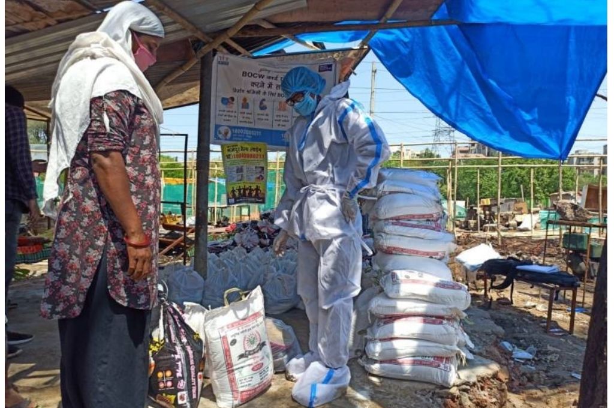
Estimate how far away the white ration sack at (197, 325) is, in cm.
286.1
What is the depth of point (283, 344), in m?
3.27
